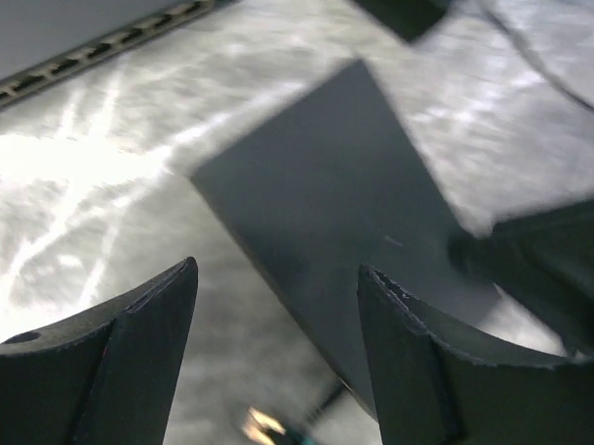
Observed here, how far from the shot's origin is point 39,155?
156 millimetres

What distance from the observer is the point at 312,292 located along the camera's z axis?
0.563ft

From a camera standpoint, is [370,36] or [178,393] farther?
[370,36]

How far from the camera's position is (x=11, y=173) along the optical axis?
0.501 ft

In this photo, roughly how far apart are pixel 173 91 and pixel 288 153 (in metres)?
0.062

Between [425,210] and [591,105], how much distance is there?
0.626 feet

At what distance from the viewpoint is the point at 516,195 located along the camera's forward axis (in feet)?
0.829

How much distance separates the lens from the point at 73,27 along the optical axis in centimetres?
13.9

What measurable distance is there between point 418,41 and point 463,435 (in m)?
0.206

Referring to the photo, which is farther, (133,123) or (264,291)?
(264,291)

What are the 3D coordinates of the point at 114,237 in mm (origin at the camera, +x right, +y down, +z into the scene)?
(-80, 7, 167)

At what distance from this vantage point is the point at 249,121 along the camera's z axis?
0.188 meters

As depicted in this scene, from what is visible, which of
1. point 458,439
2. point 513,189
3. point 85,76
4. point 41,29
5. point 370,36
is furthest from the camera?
point 513,189

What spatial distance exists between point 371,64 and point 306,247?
0.114 m

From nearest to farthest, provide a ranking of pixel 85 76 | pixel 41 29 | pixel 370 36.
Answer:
1. pixel 41 29
2. pixel 85 76
3. pixel 370 36

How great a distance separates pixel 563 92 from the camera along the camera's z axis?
0.881 feet

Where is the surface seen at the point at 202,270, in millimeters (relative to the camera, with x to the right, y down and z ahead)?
(-45, 22, 180)

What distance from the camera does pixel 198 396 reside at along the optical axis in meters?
0.180

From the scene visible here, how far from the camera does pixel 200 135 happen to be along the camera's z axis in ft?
0.590

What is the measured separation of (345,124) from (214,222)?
0.076 meters

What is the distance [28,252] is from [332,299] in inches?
5.14

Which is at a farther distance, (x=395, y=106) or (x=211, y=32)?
(x=395, y=106)

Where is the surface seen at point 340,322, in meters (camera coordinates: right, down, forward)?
(0.020, 0.046, 0.177)
